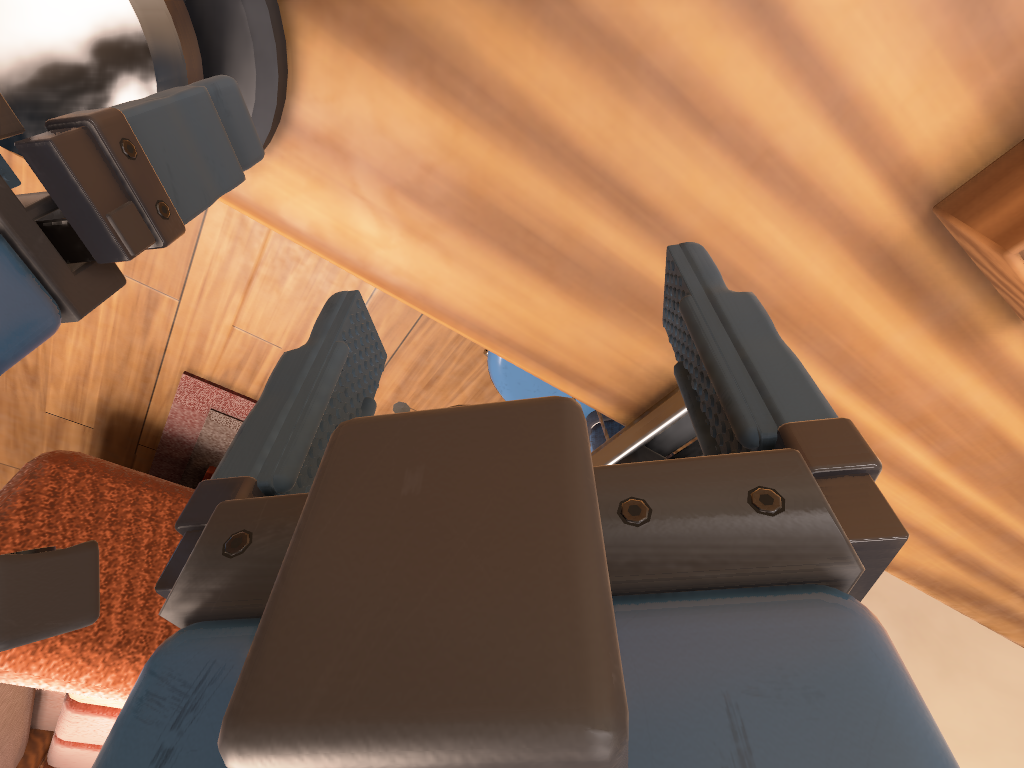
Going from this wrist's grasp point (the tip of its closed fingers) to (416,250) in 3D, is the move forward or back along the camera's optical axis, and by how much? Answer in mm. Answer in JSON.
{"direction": "forward", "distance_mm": 124}

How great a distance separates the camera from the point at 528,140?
23.9 centimetres

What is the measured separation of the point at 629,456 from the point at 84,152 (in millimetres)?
328

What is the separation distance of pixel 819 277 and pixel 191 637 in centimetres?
33.6

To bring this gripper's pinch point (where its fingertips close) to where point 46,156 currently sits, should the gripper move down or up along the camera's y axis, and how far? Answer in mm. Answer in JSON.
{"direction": "up", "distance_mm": 23}

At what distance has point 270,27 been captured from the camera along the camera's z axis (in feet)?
0.653

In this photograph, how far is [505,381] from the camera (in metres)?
1.039

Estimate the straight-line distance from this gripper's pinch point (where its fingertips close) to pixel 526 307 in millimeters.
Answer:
152

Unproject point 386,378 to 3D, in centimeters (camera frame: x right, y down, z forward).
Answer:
(-36.6, -1.6, 139.9)

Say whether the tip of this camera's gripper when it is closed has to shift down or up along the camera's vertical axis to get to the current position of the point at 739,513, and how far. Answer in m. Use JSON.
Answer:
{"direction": "down", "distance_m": 0.043}

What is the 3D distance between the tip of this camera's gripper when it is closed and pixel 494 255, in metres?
0.135

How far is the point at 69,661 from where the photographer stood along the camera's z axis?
106.2 cm

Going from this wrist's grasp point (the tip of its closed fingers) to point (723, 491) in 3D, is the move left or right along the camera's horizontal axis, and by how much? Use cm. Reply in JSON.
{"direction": "right", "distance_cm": 2.9}

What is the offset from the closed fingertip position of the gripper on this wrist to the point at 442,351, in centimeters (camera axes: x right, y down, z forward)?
(-19.3, -6.4, 117.3)

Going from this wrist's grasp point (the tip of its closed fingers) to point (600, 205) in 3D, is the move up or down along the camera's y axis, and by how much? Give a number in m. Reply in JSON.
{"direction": "up", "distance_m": 0.072}

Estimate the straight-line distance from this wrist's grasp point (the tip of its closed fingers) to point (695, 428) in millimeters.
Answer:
68

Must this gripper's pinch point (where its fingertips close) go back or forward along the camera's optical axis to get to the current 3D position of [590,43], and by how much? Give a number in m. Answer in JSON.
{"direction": "forward", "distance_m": 0.056}

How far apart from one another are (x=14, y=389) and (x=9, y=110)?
1.923 meters

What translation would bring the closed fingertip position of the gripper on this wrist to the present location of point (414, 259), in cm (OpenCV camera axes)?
(-5.8, -4.8, 12.8)

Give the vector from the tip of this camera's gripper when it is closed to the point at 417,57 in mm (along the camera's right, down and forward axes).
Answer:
(-43, -122, 60)
